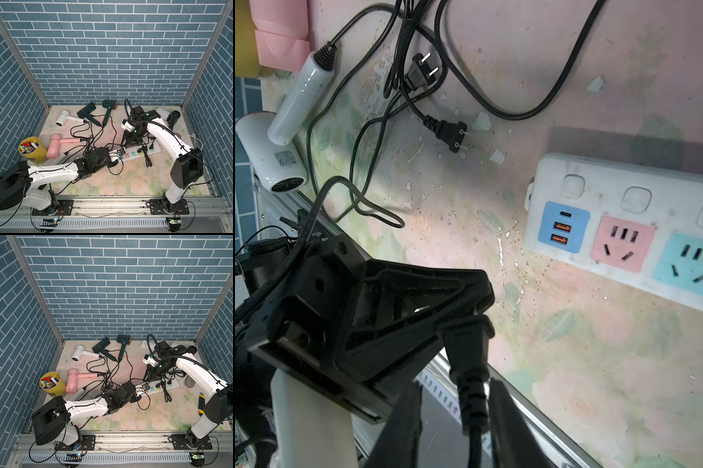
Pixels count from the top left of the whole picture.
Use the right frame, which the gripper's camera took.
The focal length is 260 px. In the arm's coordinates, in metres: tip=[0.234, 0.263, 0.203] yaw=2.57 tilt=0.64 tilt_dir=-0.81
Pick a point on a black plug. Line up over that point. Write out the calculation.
Black plug: at (468, 344)
Going straight down, the gripper lands at: (477, 355)
Gap right in the image ≈ -0.006 m
Gap up in the image ≈ 0.001 m
Image right, in the arm's axes = (cos(yaw), sin(yaw)) = (cos(2.57), sin(2.57)) = (-0.841, 0.541)
Image up, in the arm's axes = (-sin(yaw), cos(yaw)) = (-0.541, -0.841)
Move = gap right × image right + gap up × image up = -0.006 × (-0.841, 0.541) + 0.001 × (-0.541, -0.841) = (0.005, -0.004) m
Goal = tip + move = (0.234, 0.263) + (0.005, -0.004) = (0.239, 0.259) m
Length of the move = √(0.005² + (-0.004)²) = 0.006 m
Lined up before the move (within 0.02 m)? 0.006 < 0.02, so yes
